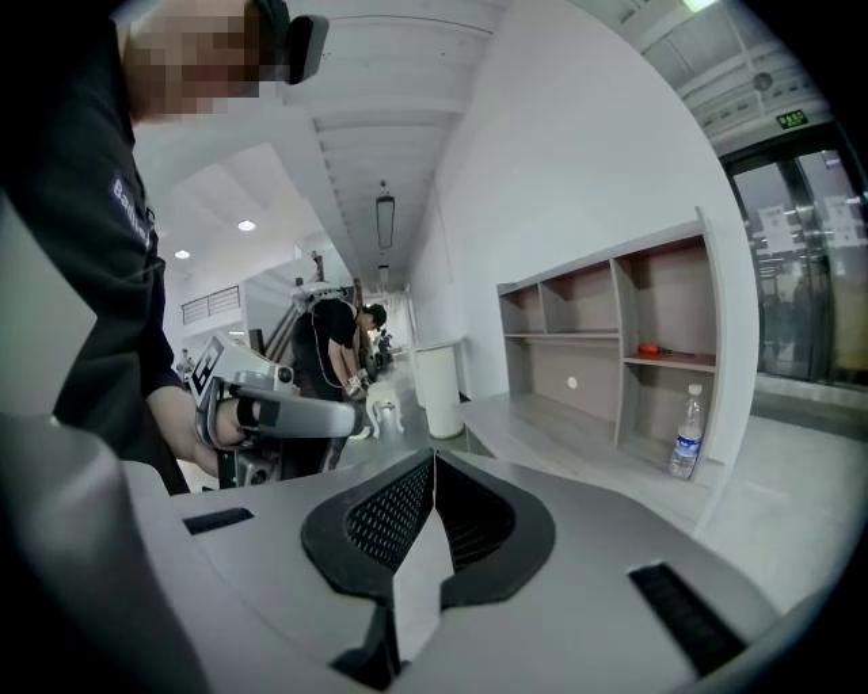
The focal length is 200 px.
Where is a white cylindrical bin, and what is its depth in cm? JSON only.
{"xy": [436, 362], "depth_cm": 140.7}
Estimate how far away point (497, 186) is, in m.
0.931
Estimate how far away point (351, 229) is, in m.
2.340
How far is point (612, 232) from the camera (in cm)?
45.4
